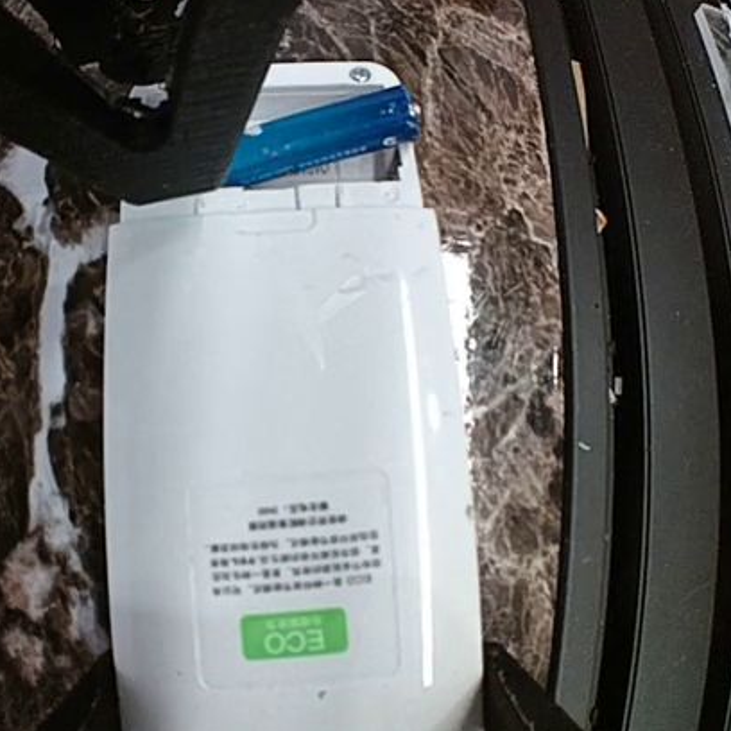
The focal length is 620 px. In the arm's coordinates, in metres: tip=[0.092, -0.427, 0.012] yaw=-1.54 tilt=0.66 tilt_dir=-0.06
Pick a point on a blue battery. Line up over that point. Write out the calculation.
Blue battery: pixel (380, 119)
Spot straight below the gripper: (305, 678)
Gap right in the image ≈ 0.014 m
Gap up in the image ≈ 0.092 m
Image right, in the arm's axes = (cos(yaw), sin(yaw)) = (cos(-1.54), sin(-1.54)) = (0.031, -1.000)
Image up, in the arm's axes = (-sin(yaw), cos(yaw)) = (1.000, 0.031)
Move = gap right × image right + gap up × image up = 0.014 × (0.031, -1.000) + 0.092 × (1.000, 0.031) = (0.092, -0.011) m
Target = tip + move = (0.092, -0.427) + (0.092, -0.011) = (0.184, -0.438) m
Distance to move = √(0.092² + (-0.011)²) = 0.093 m
Already lined up (within 0.02 m)? 0.093 ≥ 0.02, so no
